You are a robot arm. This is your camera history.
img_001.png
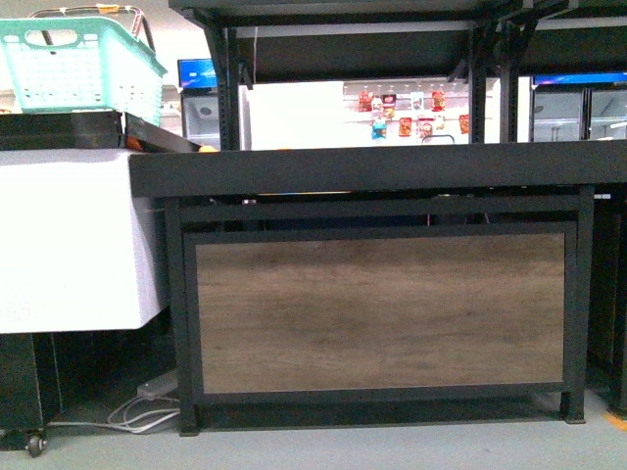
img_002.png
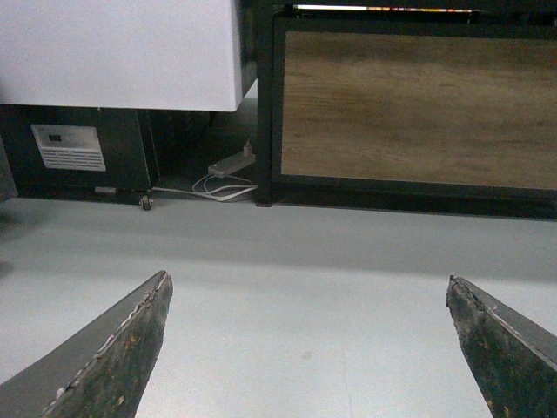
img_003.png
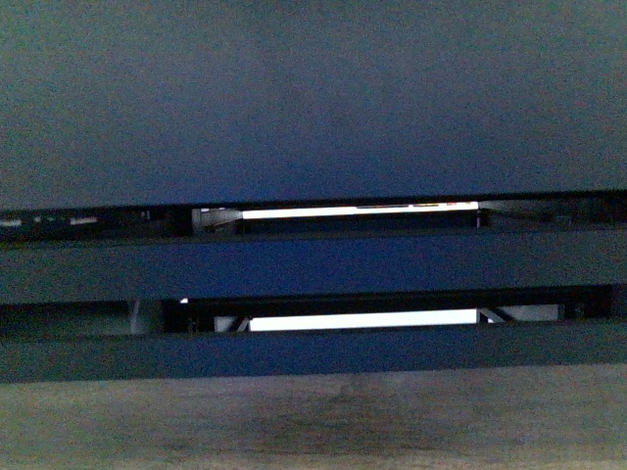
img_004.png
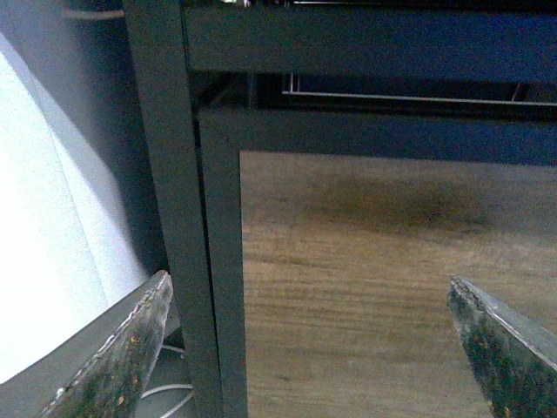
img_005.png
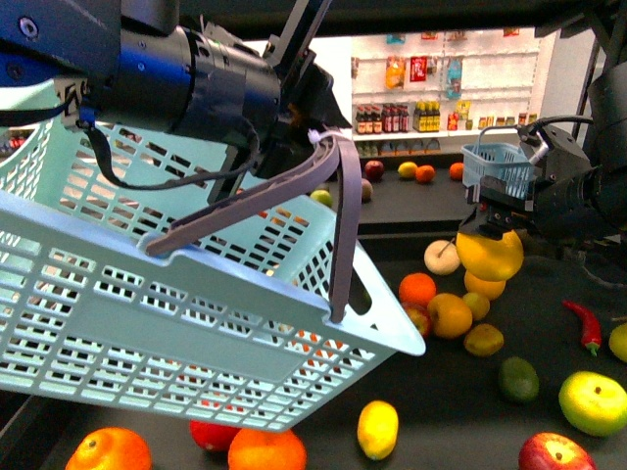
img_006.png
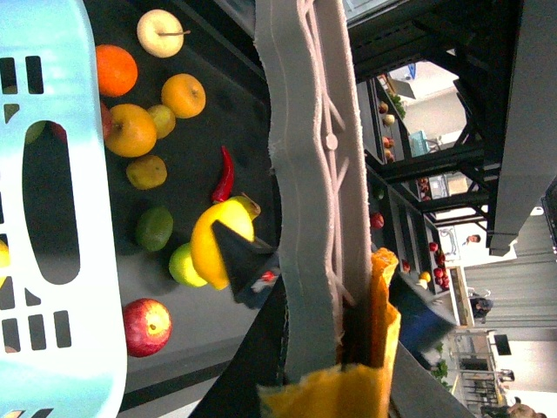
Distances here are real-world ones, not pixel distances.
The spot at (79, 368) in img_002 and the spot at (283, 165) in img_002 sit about 38.5 inches from each other.
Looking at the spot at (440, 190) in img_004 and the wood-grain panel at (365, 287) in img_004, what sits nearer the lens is the spot at (440, 190) in img_004.
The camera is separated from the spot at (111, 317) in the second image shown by 3.0 inches.
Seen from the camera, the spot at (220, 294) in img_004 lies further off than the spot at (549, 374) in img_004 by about 10.0 inches.
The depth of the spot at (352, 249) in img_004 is 11.6 inches.
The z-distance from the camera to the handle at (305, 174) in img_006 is 2.7 inches.
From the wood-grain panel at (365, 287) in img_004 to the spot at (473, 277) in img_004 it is 3.6 inches.
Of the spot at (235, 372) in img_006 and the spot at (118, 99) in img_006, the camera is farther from the spot at (118, 99) in img_006.
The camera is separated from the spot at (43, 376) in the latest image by 9.0 inches.
